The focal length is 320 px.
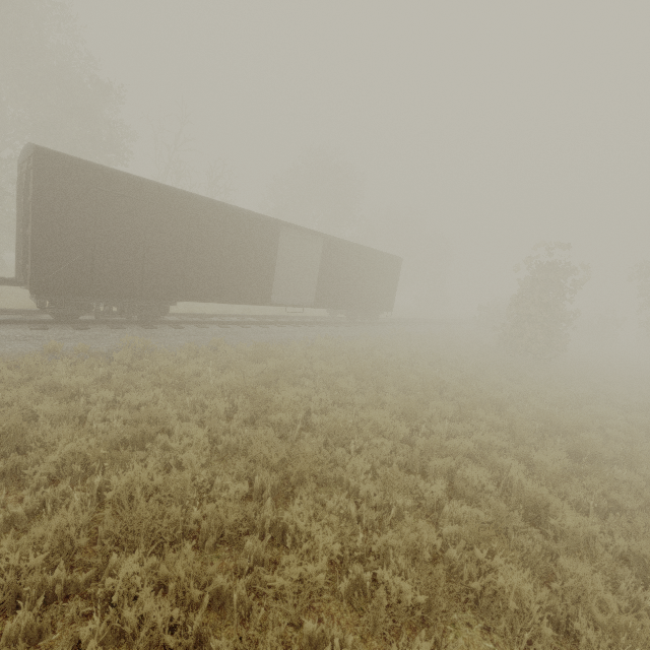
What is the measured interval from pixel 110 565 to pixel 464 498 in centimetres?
501

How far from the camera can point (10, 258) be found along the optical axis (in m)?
29.7

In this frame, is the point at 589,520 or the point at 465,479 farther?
the point at 465,479

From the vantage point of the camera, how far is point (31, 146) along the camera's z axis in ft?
26.5

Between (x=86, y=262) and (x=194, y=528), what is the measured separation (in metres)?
8.52

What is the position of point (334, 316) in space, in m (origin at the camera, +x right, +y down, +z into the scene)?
(0.64, -0.58, 21.66)

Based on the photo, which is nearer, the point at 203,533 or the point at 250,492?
the point at 203,533

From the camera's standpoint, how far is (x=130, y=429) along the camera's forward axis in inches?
215

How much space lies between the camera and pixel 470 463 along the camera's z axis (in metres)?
6.59

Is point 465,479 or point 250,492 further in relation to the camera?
point 465,479

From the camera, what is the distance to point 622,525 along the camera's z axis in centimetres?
539

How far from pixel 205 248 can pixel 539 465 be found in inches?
451

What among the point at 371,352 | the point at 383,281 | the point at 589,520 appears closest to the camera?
the point at 589,520

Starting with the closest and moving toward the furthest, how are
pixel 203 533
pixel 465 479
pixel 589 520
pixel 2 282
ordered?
pixel 203 533 < pixel 589 520 < pixel 465 479 < pixel 2 282

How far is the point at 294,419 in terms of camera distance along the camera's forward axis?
24.0 ft

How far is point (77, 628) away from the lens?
8.89 feet

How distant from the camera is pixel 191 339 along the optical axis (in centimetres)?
1156

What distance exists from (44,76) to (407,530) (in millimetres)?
29595

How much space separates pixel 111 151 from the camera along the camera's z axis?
21344 mm

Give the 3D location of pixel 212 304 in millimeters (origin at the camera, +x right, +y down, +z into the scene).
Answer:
(-7381, -1369, 21375)

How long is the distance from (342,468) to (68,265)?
9041 millimetres
